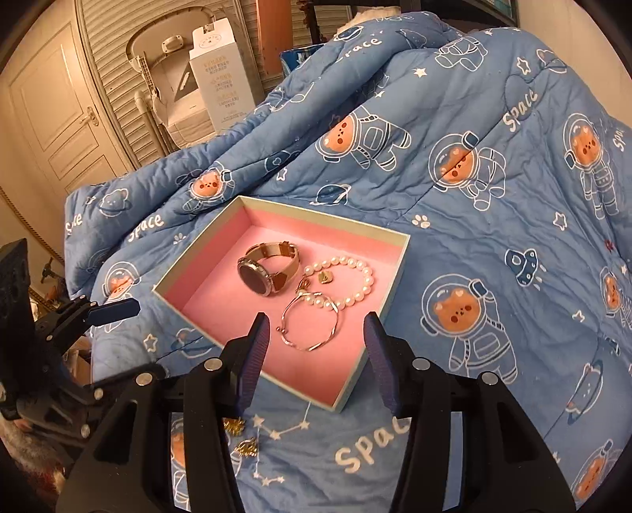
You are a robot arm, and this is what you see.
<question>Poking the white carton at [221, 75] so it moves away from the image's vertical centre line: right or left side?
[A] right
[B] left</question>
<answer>A</answer>
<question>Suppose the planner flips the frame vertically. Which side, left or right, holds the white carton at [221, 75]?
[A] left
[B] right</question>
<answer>A</answer>
